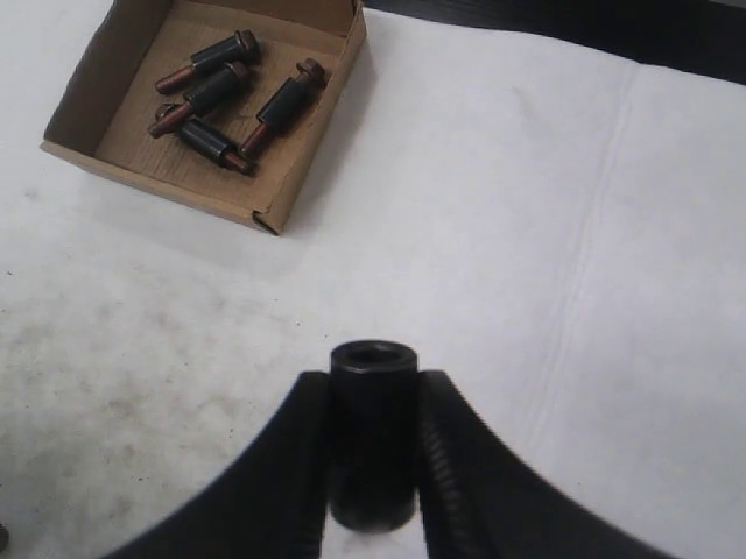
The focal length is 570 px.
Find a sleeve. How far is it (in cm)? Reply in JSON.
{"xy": [373, 448], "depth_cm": 10.6}
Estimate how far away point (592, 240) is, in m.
0.315
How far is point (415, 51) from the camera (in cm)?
36.5
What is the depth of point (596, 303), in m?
0.306
